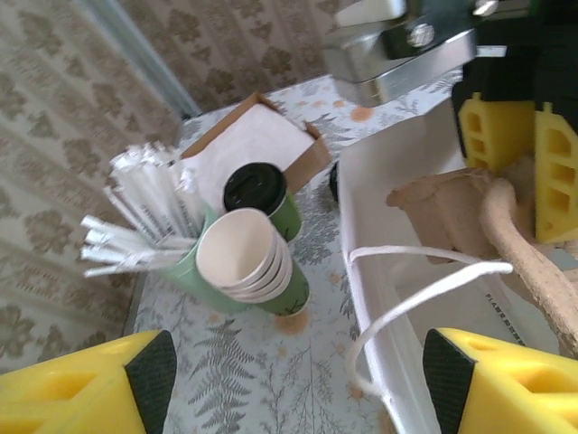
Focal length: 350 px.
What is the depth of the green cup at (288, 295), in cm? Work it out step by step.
Physical size ≈ 5.8 cm
Edges: (274, 313), (304, 276)
Size in pixels = √((304 - 274)² + (313 - 276)²) = 48 px
Distance from the camera = focal length · physical size / size in pixels = 350 · 5.8 / 48 = 42.3 cm
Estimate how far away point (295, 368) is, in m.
0.431
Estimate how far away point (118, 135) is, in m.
0.661
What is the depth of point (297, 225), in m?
0.513
